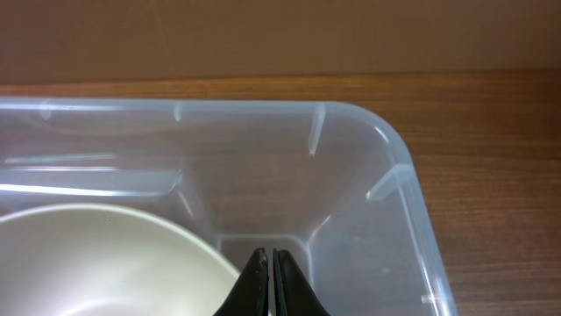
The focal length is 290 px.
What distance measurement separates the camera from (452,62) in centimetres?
32.7

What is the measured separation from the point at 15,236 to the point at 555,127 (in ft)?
1.51

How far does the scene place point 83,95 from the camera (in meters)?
0.29

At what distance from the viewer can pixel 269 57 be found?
0.30 metres

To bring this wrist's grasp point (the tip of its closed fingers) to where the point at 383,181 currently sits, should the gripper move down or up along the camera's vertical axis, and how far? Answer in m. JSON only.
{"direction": "up", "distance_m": 0.025}

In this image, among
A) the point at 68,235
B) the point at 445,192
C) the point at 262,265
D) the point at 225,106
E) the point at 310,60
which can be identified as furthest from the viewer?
the point at 310,60

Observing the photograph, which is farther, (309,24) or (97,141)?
(309,24)

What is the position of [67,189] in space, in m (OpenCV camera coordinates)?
(-0.102, 0.016, 0.137)

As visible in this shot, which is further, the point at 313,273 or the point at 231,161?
the point at 313,273

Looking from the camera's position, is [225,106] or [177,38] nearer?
[225,106]

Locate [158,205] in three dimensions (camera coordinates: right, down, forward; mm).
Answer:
(-62, 26, 148)

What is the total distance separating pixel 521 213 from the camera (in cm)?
24.7

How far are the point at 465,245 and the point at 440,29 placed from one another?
0.21 meters

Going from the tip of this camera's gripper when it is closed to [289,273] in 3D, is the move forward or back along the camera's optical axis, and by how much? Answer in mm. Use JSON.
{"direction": "back", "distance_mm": 23}

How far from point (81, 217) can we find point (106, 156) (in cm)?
3.2

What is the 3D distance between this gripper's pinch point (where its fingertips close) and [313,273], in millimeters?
125

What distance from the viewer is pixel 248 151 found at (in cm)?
13.0

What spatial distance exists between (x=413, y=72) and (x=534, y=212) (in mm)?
186

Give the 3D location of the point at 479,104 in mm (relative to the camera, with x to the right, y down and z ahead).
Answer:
(226, -58, 317)

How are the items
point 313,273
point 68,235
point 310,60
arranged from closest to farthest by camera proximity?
point 68,235 < point 313,273 < point 310,60

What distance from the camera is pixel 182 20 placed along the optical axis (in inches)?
9.84

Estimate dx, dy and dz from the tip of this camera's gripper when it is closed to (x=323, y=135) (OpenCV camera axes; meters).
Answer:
(0.020, -0.044, 0.026)

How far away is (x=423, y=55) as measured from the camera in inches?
12.31

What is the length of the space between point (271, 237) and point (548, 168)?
0.913 feet

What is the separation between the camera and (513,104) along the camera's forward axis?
321 millimetres

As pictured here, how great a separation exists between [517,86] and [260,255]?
40.2 centimetres

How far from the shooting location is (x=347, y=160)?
5.20 inches
